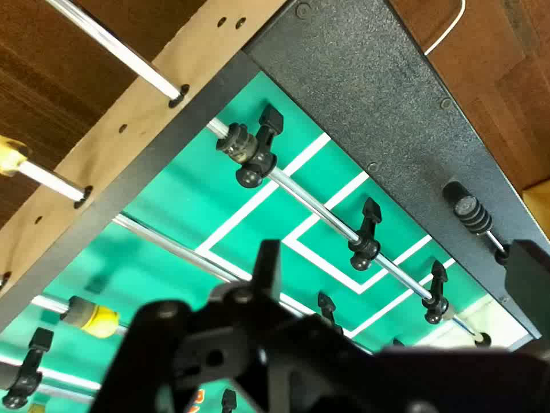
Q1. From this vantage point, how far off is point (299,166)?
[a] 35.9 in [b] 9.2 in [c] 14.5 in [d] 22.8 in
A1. d

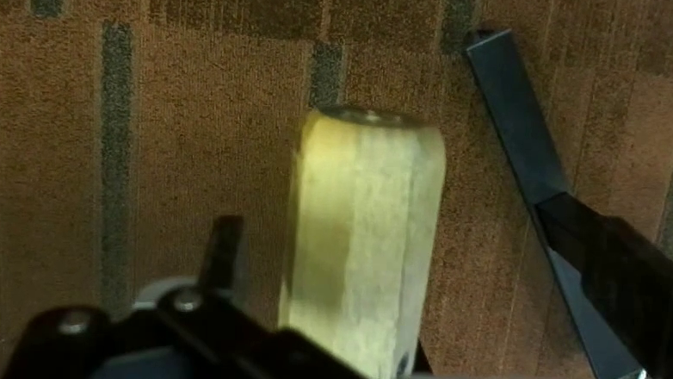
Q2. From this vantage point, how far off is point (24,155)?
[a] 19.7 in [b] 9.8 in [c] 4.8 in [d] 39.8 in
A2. d

